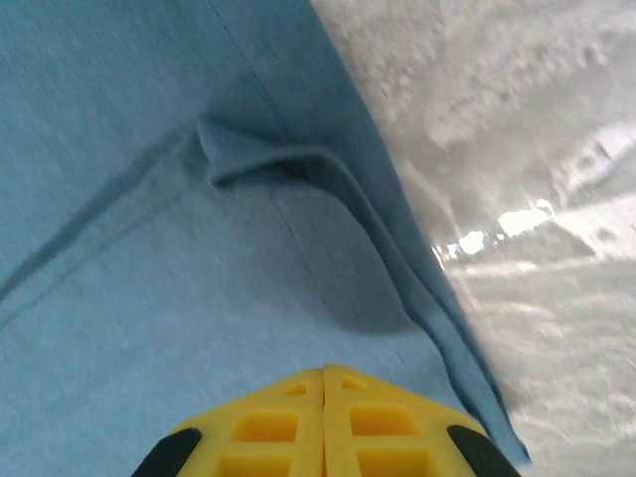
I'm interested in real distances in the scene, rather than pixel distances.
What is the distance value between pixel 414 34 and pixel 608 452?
0.464 ft

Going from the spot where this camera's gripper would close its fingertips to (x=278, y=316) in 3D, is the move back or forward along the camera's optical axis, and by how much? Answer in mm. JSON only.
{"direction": "forward", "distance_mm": 18}

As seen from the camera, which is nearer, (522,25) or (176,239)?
(522,25)

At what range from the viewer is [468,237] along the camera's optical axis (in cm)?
9.9

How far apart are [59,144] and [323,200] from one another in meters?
0.07

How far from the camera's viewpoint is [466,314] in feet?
0.36

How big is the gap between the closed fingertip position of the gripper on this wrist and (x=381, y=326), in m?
0.02

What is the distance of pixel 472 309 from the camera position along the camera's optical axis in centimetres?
10.8

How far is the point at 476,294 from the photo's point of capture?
106 millimetres

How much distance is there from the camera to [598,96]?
0.08 meters

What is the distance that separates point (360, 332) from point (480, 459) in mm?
56

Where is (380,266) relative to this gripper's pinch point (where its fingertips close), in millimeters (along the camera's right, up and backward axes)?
(15, 28, -8)

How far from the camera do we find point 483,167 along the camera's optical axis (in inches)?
3.60

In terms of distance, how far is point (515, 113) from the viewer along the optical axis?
86 mm

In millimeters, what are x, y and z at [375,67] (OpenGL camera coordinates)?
(12, 38, -85)

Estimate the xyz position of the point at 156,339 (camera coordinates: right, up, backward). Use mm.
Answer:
(-51, -31, -121)

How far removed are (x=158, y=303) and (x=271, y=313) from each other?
35mm

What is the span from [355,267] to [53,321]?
0.331 ft

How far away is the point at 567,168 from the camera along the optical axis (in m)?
0.09

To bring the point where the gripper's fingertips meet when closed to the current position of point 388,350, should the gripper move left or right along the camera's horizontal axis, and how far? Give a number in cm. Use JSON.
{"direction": "right", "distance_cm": 1.9}

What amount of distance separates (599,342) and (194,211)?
0.386 ft

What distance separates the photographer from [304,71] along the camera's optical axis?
0.284ft

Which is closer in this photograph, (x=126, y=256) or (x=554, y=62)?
(x=554, y=62)

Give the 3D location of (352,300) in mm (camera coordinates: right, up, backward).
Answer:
(9, -17, -106)

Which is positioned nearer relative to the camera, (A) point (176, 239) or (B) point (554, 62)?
(B) point (554, 62)
